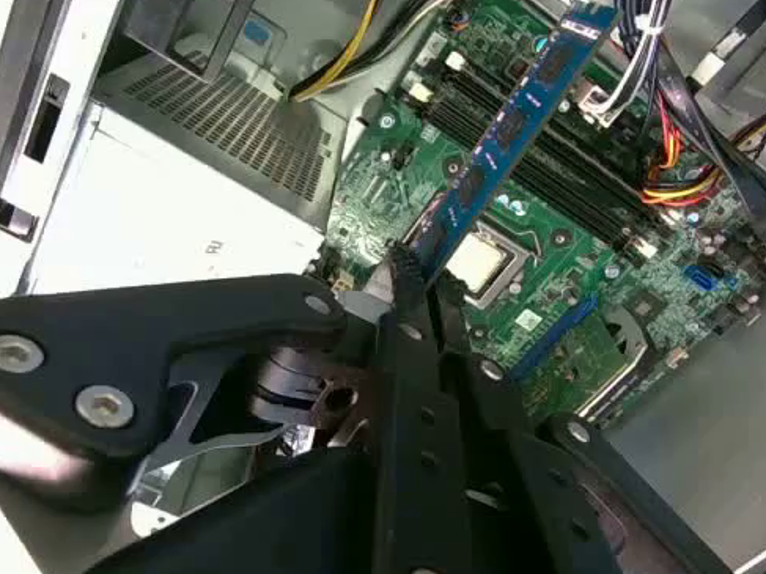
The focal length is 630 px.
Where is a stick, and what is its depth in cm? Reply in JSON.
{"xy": [513, 121], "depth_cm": 15.2}
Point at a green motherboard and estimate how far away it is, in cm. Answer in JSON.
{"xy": [607, 264], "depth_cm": 35.9}
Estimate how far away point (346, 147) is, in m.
0.335
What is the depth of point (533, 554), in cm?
8.0
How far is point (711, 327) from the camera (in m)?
0.370
